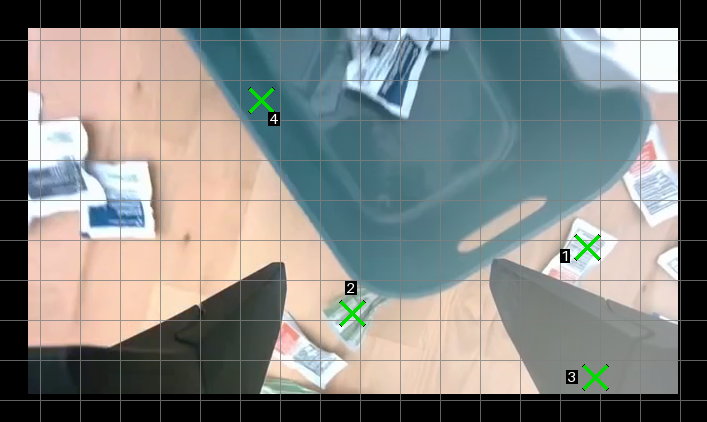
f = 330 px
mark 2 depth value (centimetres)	22.6
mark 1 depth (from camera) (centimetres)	22.2
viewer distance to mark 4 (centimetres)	17.0
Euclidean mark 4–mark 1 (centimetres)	22.9
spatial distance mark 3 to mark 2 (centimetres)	17.2
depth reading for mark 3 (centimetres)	6.5
